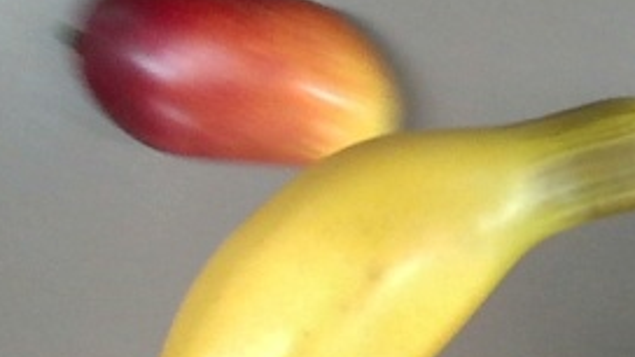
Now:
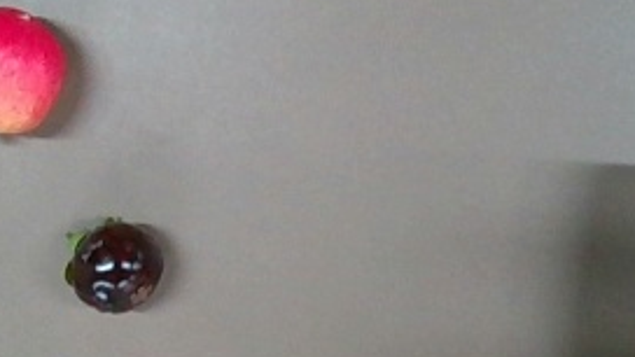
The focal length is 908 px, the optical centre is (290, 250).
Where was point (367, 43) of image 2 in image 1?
hidden
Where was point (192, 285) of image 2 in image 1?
out of view
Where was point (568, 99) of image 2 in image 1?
out of view
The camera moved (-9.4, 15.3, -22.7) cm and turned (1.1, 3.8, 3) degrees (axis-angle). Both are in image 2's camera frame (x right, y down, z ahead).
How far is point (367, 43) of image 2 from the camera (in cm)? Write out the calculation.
In image 1: hidden, so can't triangulate
Estimated depth ≈ 60.2 cm
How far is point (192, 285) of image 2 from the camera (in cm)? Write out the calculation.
In image 1: out of view, so can't triangulate
Estimated depth ≈ 63.5 cm
